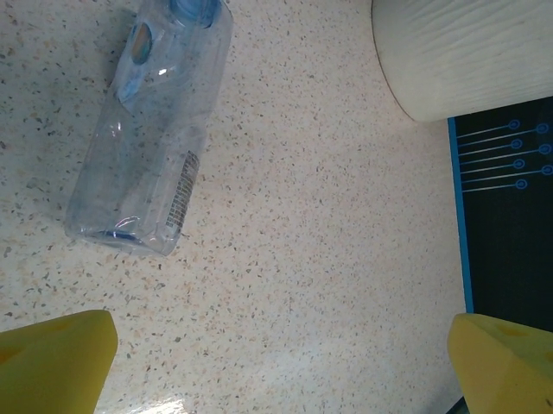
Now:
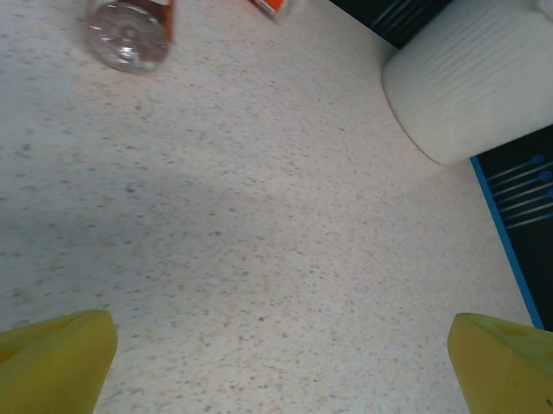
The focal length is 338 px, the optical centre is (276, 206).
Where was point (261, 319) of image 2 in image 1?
[177, 339]
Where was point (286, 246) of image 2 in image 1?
[219, 241]
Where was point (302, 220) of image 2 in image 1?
[245, 204]
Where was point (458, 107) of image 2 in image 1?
[452, 62]
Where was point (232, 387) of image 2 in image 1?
out of view
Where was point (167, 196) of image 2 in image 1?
[43, 186]
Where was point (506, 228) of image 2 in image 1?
[463, 192]
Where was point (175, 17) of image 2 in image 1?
out of view
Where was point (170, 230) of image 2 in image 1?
[48, 239]
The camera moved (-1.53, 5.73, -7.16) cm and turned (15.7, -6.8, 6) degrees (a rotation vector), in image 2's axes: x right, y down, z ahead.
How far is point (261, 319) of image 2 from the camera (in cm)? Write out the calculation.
Match in image 1: (177, 339)
Lens distortion: small
Corrected for the turn = (177, 339) rotated by (-15.7, 6.8, -6) degrees = (228, 466)
Parallax in y = 466 − 319 = 147 px
Pixels from centre = 466 − 206 = 260 px
Depth = (focal length × move down − pixels from centre × move ahead) ÷ parallax = (338 × 5.73 − 260 × (-7.16)) ÷ 147 = (1936.74 − (-1861.6)) ÷ 147 = 3798.34 ÷ 147 = 25.8 cm
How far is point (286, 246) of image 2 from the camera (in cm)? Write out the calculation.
Match in image 1: (219, 241)
Lens distortion: small
Corrected for the turn = (219, 241) rotated by (-15.7, 6.8, -6) degrees = (266, 343)
Parallax in y = 343 − 246 = 97 px
Pixels from centre = 343 − 206 = 137 px
Depth = (focal length × move down − pixels from centre × move ahead) ÷ parallax = (338 × 5.73 − 137 × (-7.16)) ÷ 97 = (1936.74 − (-980.92)) ÷ 97 = 2917.66 ÷ 97 = 30.1 cm
